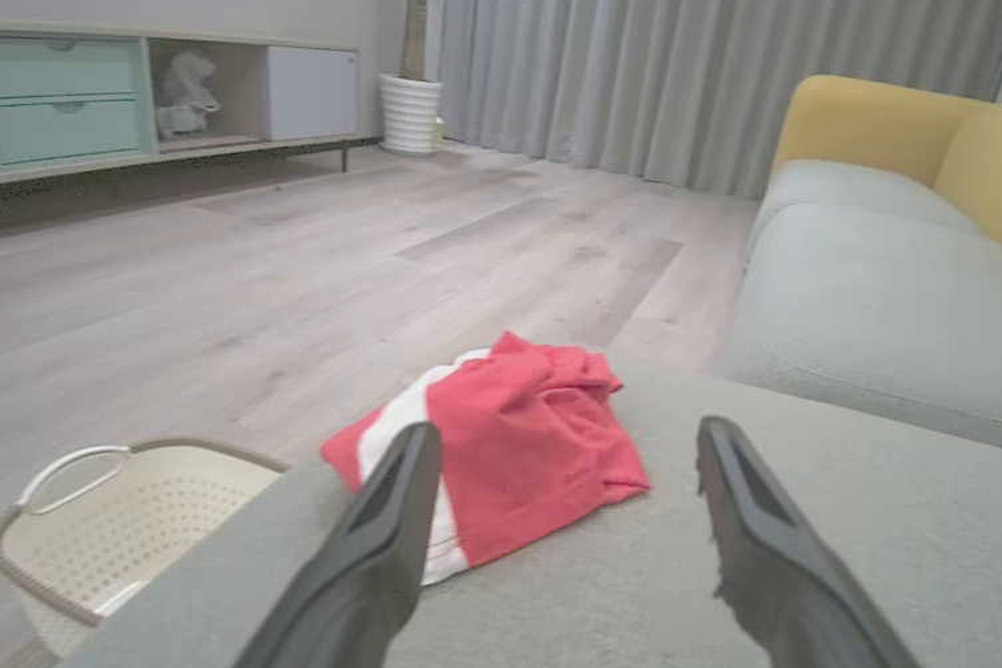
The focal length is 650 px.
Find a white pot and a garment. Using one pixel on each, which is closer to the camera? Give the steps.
White pot: at (407, 93), depth ≈ 327.7 cm
Garment: at (538, 450), depth ≈ 32.4 cm
Compare the depths: 32.4 < 327.7
Closer: garment
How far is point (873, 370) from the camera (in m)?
0.680
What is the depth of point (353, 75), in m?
2.610
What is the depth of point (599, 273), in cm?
201.1
